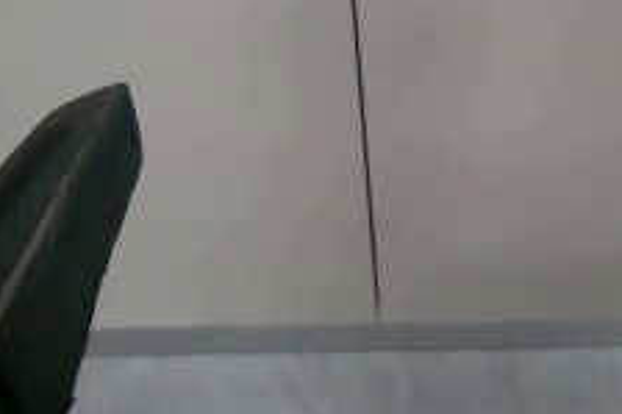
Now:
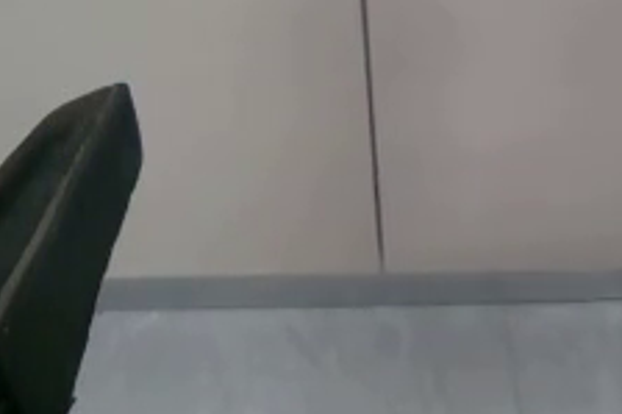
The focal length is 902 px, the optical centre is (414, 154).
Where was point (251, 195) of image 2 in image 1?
[239, 244]
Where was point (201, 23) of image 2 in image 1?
[182, 69]
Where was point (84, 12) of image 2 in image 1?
[56, 58]
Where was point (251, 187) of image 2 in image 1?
[239, 235]
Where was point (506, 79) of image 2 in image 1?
[511, 124]
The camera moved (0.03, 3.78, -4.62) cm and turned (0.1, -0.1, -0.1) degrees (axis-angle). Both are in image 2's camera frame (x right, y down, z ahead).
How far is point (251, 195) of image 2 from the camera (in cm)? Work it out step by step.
Match in image 1: (239, 244)
Lens distortion: small
Without the rotation = (239, 244) rotated by (-0.1, 0.1, 0.1) degrees = (240, 245)
Parallax in y = 245 − 195 = 50 px
Pixels from centre = 245 − 154 = 91 px
Depth = (focal length × move down − pixels from centre × move ahead) ÷ parallax = (902 × 3.78 − 91 × (-4.62)) ÷ 50 = (3409.56 − (-420.42)) ÷ 50 = 3829.98 ÷ 50 = 76.6 cm
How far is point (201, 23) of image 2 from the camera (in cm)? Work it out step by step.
Match in image 1: (182, 69)
Lens distortion: small
Without the rotation = (182, 69) rotated by (-0.1, 0.1, 0.1) degrees = (184, 70)
Parallax in y = 70 − 23 = 47 px
Pixels from centre = 70 − 154 = -84 px
Depth = (focal length × move down − pixels from centre × move ahead) ÷ parallax = (902 × 3.78 − (-84) × (-4.62)) ÷ 47 = (3409.56 − 388.08) ÷ 47 = 3021.48 ÷ 47 = 64.3 cm
